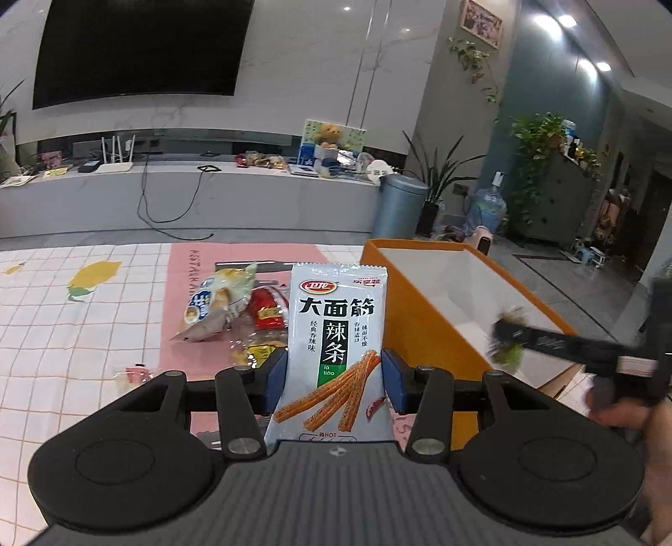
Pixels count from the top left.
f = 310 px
<question>What's the distance to the pink mat at 181,285 from the camera position (inches)? Use a full sentence.</question>
<answer>The photo places the pink mat at 181,285 at a depth of 16.9 in.</answer>
<question>Camera-to-grey counter at 189,197 range (inches)? Use a full sentence.</question>
<answer>The grey counter at 189,197 appears at a camera distance of 53.1 in.</answer>
<question>Seen from the camera, which is farther off, the orange box at 424,332 or the white spicy-strip snack packet at 336,335? Use a full sentence.</question>
<answer>Looking at the orange box at 424,332 and the white spicy-strip snack packet at 336,335, the one further back is the orange box.</answer>
